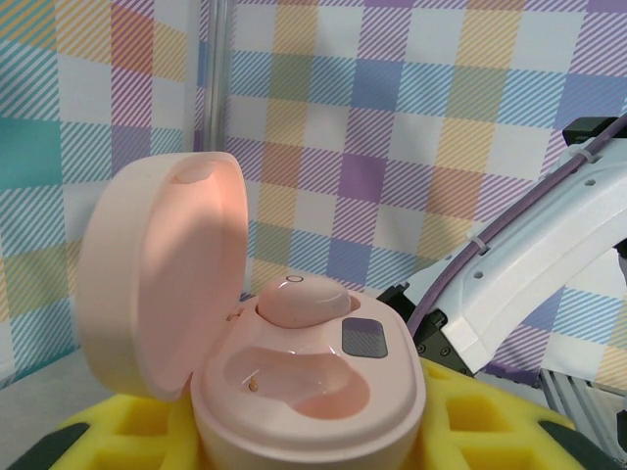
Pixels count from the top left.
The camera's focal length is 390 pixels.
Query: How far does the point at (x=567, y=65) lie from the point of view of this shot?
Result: I'd estimate 613 mm.
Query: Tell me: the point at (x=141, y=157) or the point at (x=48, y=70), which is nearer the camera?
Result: Pretty sure it's the point at (x=48, y=70).
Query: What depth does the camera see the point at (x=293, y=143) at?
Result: Estimated at 800 mm.
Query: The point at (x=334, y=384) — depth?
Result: The depth is 67 mm.
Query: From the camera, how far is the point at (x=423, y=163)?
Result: I'd estimate 721 mm.
